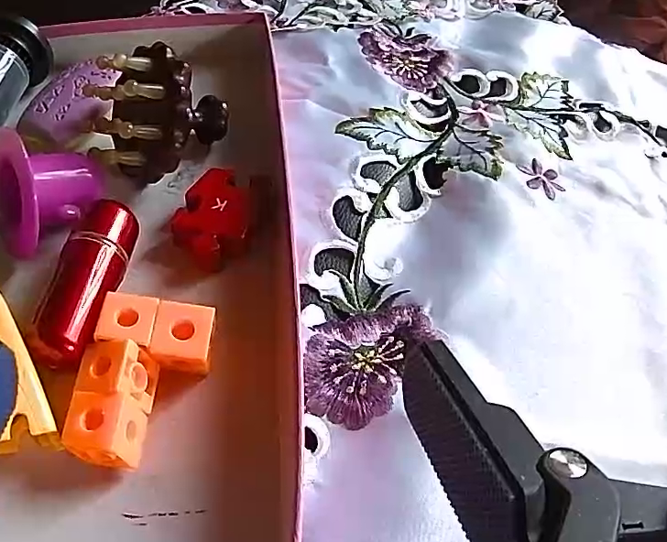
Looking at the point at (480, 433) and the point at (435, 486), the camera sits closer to the point at (480, 433).
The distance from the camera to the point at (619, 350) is 229 mm.
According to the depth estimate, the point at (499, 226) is 261 mm from the camera.
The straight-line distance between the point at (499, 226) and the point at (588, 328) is 65 mm.
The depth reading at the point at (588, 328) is 234 mm.
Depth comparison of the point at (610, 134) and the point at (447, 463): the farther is the point at (610, 134).
